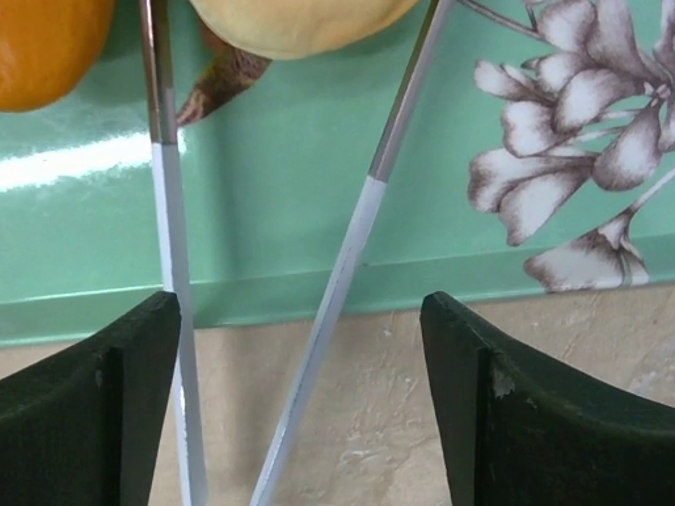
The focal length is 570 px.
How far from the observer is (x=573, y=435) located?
69mm

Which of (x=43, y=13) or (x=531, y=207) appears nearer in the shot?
(x=43, y=13)

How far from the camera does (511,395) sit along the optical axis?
8.9 cm

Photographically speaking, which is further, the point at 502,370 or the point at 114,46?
the point at 114,46

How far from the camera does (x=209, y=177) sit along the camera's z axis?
19.0 cm

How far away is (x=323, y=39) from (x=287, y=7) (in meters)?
0.014

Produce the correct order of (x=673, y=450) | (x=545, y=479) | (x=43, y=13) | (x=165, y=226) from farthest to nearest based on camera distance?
(x=165, y=226) → (x=43, y=13) → (x=545, y=479) → (x=673, y=450)

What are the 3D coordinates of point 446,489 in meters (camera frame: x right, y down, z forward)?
(0.041, 0.091, 0.221)

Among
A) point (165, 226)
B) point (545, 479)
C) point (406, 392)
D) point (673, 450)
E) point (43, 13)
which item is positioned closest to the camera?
point (673, 450)

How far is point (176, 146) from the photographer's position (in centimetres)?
17.8

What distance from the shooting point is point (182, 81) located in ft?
0.602

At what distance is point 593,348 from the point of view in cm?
20.9

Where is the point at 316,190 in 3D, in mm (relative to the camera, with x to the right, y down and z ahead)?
(-7, -21, 192)

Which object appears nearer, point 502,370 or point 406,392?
point 502,370

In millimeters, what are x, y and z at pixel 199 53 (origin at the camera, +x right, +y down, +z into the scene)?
(-45, -65, 181)

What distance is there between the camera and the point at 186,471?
0.658ft

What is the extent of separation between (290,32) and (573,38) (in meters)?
0.097

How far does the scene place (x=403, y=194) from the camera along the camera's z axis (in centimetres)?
19.2

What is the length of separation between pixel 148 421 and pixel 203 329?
8.8 centimetres

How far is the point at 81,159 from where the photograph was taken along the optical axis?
7.43 inches

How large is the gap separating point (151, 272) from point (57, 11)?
9.1cm

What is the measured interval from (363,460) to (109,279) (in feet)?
0.383

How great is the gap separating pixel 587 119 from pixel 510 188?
3.2 cm
